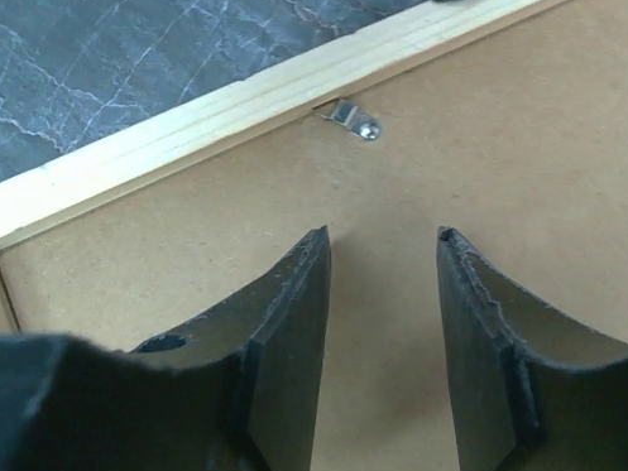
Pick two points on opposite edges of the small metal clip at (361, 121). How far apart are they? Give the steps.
True span: about 1.6 cm
Endpoints: (335, 107), (381, 133)
Apparent span = sqrt((381 - 335)^2 + (133 - 107)^2) = 53 px
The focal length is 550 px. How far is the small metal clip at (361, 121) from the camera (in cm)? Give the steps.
Distance = focal length * true span / apparent span = 550 * 1.6 / 53 = 16.6 cm
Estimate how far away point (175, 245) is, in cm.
15.8
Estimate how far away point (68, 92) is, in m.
0.177
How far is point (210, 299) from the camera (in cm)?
15.6
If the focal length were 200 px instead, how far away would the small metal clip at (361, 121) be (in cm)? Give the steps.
Distance = focal length * true span / apparent span = 200 * 1.6 / 53 = 6.0 cm
